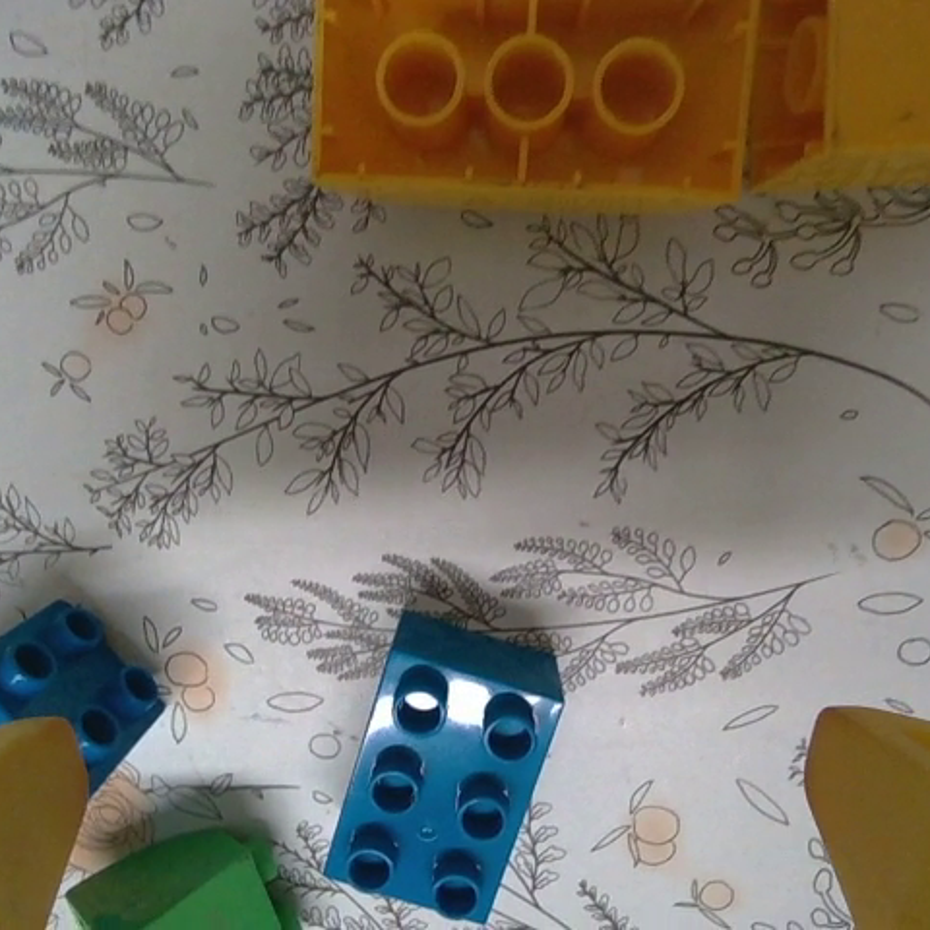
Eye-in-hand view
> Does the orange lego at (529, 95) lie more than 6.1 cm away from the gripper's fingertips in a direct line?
Yes.
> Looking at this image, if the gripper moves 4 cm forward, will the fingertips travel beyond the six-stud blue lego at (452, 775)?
Yes.
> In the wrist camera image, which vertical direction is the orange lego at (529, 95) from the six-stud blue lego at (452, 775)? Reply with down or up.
Up.
